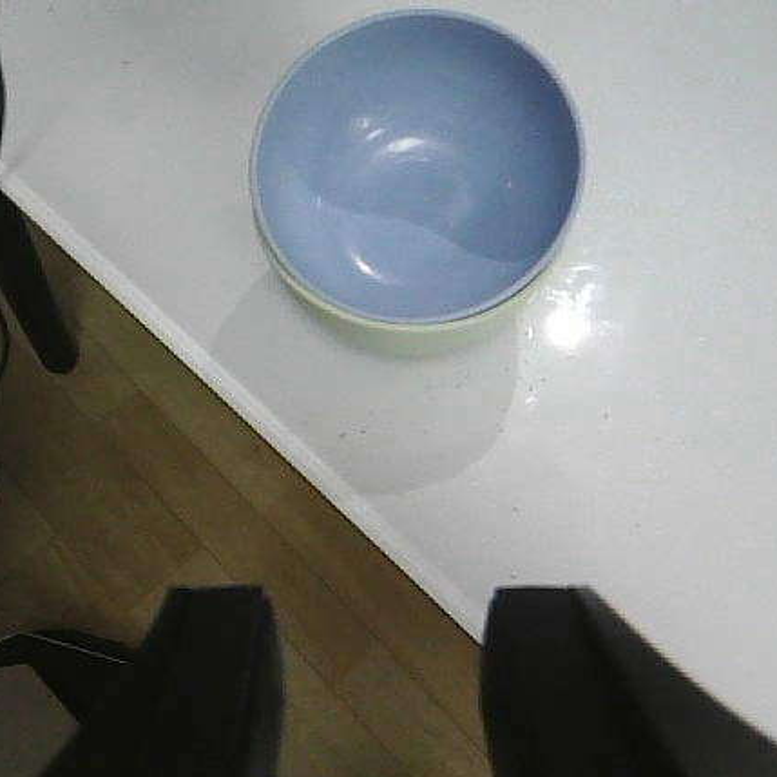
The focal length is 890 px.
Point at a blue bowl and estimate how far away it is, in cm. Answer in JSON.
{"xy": [415, 162], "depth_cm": 41.8}
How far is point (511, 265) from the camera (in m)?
0.381
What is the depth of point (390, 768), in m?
1.005
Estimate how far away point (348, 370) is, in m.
0.405
